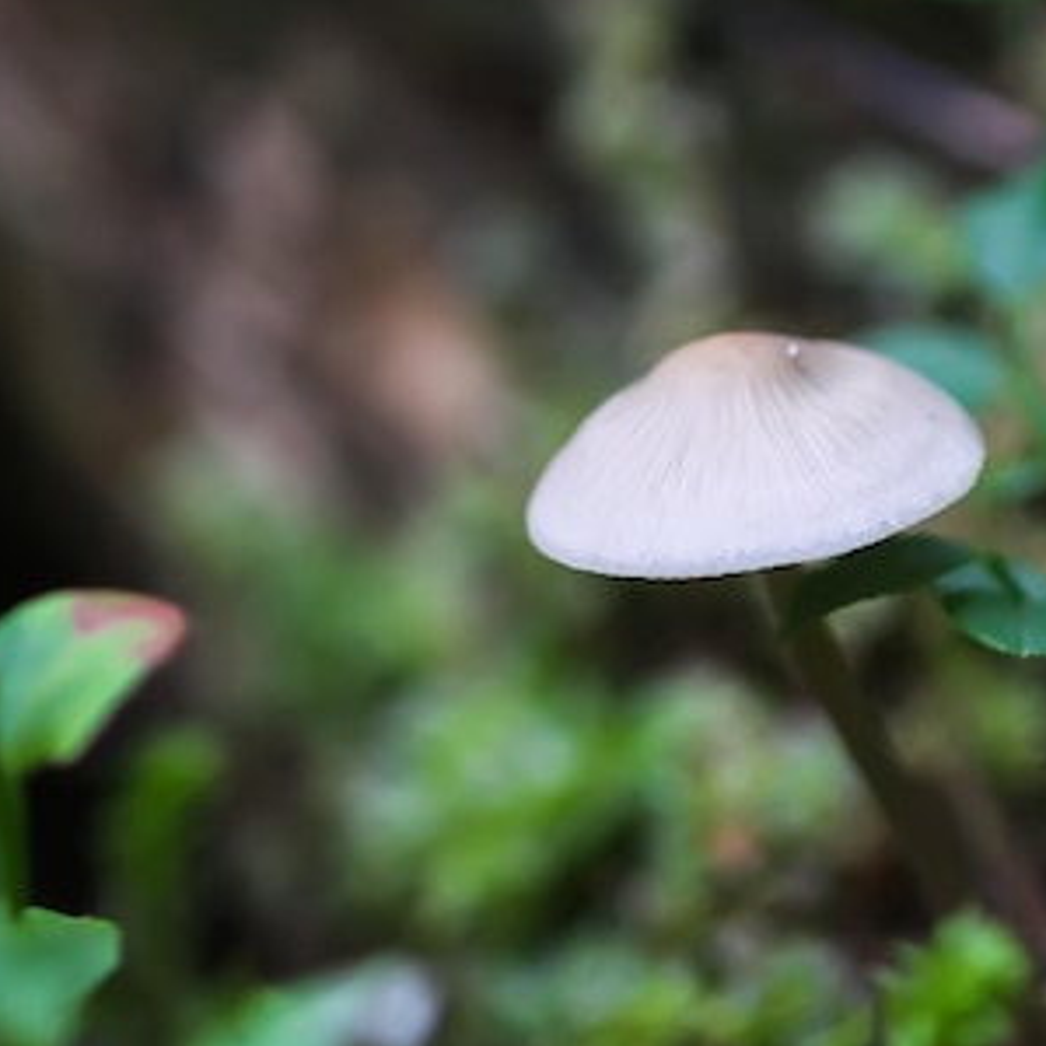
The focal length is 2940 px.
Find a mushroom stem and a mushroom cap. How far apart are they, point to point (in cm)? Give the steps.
Mushroom stem: at (904, 795), depth ≈ 17.2 cm
Mushroom cap: at (753, 463), depth ≈ 15.2 cm
Gap in the image plane ≈ 2.2 cm
Depth gap = 17.2 − 15.2 = 2.0 cm
Distance = √(gap in the image plane² + depth gap²) = √(2.2² + 2.0²) = 3.0 cm
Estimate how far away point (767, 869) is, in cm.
22.0
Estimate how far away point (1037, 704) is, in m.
0.220
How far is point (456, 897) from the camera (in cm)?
23.4
